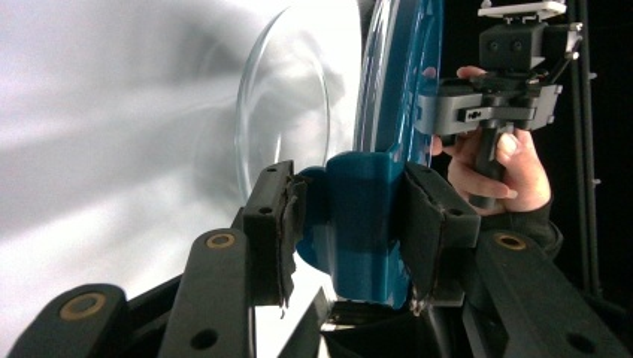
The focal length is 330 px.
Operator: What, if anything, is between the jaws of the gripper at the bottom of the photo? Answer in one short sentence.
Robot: The jaws are on a shiny blue plastic piece.
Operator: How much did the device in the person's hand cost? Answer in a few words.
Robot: Can't tell from the photo
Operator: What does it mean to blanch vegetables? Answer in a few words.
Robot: Briefly boil, then chill in ice water
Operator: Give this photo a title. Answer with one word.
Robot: Grasping
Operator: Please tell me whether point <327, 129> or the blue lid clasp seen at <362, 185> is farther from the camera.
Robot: Point <327, 129>.
